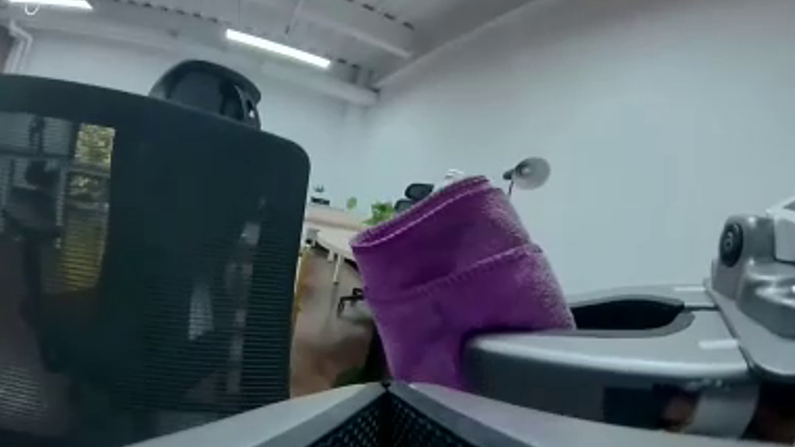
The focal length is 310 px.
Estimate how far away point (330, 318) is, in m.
2.329
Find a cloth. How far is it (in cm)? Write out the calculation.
Pixel: (453, 285)
Edges: (376, 327), (532, 242)
Size in pixels = √((532 - 376)² + (327 - 242)²) = 178 px
True size ≈ 7.9 cm
Depth = focal length × true size / size in pixels = 310 × 7.9 / 178 = 13.8 cm
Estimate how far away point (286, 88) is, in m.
4.356
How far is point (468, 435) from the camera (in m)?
0.072
